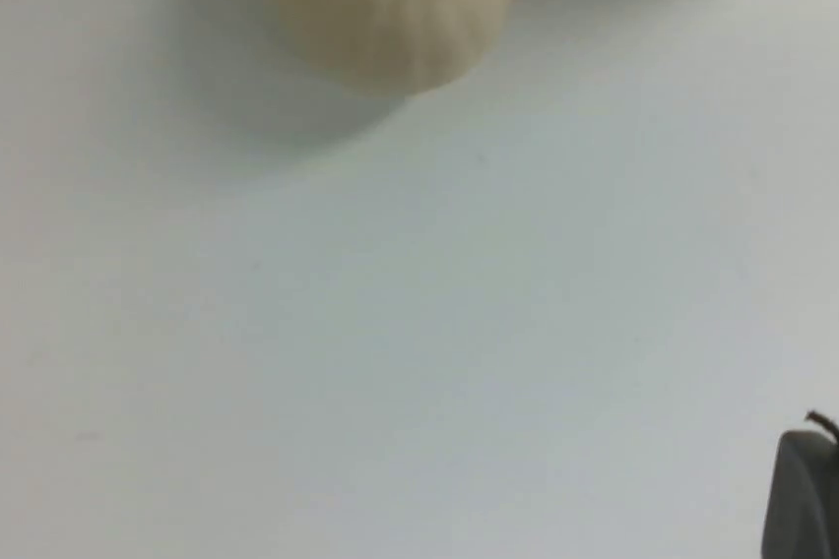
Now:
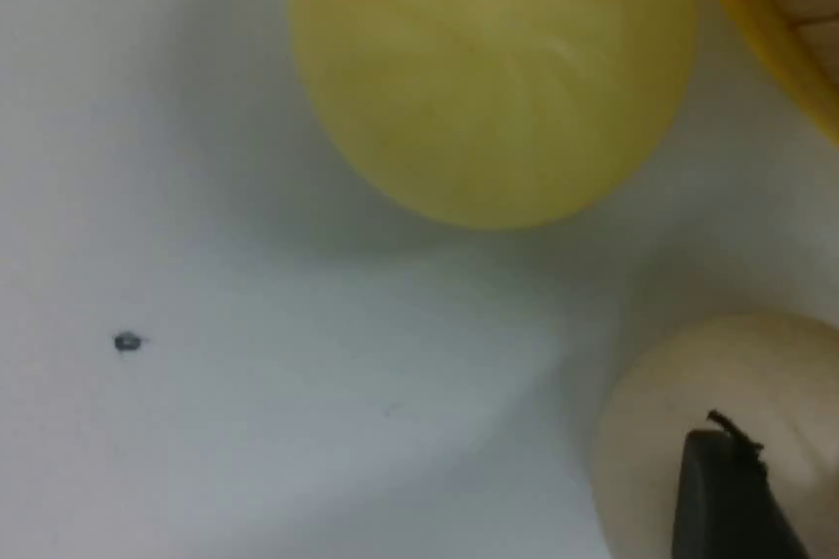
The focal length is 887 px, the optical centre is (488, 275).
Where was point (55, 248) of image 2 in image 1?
out of view
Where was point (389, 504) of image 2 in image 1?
[164, 9]
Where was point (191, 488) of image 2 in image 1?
out of view
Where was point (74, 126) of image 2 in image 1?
out of view
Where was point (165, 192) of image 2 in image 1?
out of view
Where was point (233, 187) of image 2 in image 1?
out of view
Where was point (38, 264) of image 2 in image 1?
out of view
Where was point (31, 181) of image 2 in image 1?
out of view
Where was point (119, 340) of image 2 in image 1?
out of view
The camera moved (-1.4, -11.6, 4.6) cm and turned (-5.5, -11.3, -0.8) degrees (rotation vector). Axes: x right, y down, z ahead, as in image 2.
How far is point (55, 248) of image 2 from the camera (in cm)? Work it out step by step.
In image 1: out of view, so can't triangulate
Estimated depth ≈ 13.9 cm
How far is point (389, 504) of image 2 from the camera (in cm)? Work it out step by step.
In image 1: (164, 9)
Lens distortion: small
Without the rotation = (164, 9) rotated by (5.5, 11.3, 0.8) degrees = (348, -74)
Parallax in y = -74 − 504 = -578 px
Pixels from centre = -74 − 275 = -349 px
Depth = (focal length × move down − pixels from centre × move ahead) / parallax = (887 × (-11.6) − (-349) × 4.6) / (-578) = (-10289.2 − (-1605.4)) / (-578) = -8683.8 / (-578) = 15.0 cm
